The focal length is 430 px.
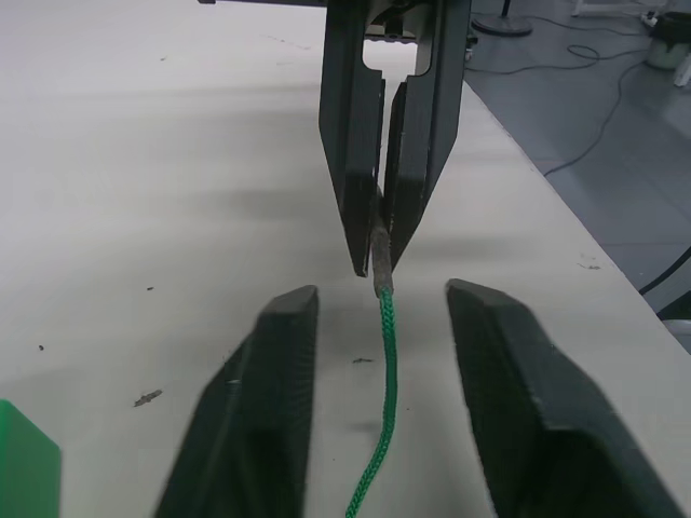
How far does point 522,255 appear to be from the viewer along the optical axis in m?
0.164

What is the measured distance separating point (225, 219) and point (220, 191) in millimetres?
20

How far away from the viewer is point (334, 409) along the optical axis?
0.380 ft

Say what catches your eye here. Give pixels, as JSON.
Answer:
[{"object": "lace", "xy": [391, 403]}]

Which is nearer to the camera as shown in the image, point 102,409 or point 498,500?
point 498,500

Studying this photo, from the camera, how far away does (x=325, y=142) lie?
105 mm

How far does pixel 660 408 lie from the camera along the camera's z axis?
12.1 centimetres

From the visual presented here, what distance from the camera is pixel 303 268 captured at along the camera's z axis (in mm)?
155

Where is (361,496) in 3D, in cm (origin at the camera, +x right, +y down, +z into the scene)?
(0.4, 5.6, 9.9)

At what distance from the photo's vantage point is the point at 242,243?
6.47 inches

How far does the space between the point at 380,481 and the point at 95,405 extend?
80mm

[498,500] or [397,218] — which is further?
[397,218]

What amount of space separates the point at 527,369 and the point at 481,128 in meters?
0.198

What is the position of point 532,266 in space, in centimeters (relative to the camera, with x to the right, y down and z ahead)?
(7.1, 0.3, 16.1)

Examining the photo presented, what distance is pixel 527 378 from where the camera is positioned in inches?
2.47

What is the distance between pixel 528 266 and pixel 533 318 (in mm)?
95

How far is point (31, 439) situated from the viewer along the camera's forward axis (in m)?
0.095

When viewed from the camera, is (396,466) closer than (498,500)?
No
